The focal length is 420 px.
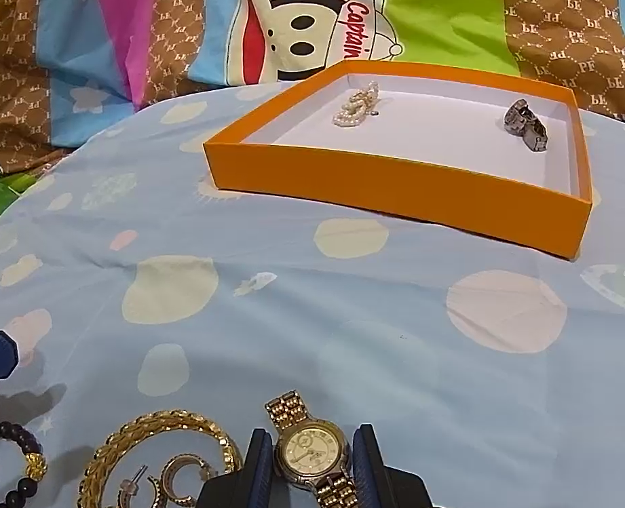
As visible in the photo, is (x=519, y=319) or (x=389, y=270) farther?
(x=389, y=270)

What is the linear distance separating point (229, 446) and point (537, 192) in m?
0.157

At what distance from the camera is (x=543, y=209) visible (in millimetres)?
163

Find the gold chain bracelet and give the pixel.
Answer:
[152, 426]

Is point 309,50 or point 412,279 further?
point 309,50

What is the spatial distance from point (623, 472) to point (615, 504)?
0.038 ft

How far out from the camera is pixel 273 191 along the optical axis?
237 mm

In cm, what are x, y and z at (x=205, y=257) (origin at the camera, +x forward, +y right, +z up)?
(20.5, -5.3, -0.1)

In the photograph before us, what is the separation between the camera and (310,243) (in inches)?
7.82

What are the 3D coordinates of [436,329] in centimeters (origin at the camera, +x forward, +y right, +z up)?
(14.8, 4.6, -2.7)

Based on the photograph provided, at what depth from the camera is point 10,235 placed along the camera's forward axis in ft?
0.969

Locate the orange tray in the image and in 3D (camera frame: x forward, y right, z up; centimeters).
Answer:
(400, 189), at (19.6, 4.1, 3.2)

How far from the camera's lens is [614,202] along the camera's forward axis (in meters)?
0.201

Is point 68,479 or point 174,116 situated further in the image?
point 174,116

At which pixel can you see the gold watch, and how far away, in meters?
(312, 454), 0.112 meters

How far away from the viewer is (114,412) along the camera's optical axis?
5.58 inches

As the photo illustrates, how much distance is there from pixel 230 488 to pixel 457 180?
6.03 inches

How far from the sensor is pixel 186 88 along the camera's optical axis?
539 millimetres

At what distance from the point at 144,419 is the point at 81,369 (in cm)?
5.0

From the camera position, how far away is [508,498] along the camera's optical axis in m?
0.095
